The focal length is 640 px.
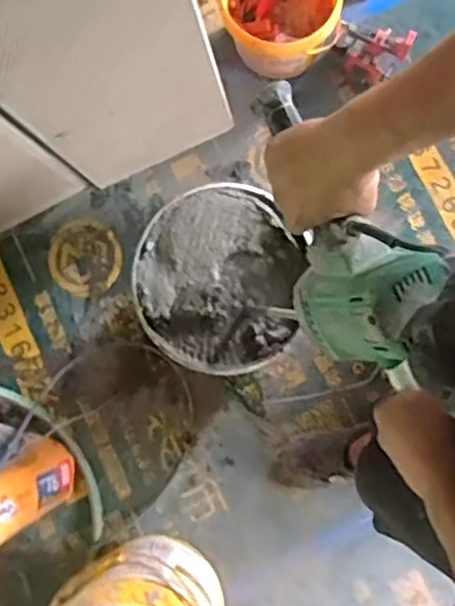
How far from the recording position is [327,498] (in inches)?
56.53

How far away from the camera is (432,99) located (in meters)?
0.427

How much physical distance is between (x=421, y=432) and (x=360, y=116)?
26.3 centimetres

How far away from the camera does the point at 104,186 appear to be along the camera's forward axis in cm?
141.9

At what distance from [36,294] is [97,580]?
57.1 centimetres

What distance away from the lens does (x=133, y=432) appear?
1456 mm

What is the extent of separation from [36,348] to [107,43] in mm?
747

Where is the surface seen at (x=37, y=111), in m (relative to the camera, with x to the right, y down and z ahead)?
(-0.310, -0.317, 1.033)

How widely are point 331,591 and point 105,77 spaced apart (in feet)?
3.600

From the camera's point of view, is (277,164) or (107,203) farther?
(107,203)

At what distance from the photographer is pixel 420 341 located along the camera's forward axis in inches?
18.58

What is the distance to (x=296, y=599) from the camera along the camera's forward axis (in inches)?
56.01

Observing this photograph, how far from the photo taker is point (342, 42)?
1.276 m

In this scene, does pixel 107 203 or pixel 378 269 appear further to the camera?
pixel 107 203

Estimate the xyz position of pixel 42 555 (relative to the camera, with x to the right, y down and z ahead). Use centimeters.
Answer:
(-37.0, 48.7, 145.9)

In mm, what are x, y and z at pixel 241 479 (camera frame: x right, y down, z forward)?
(33, 348, 1437)

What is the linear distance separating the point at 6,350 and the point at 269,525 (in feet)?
2.173

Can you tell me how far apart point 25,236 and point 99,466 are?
20.11 inches

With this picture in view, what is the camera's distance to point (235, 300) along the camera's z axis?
111.5 cm

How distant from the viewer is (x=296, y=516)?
56.63 inches
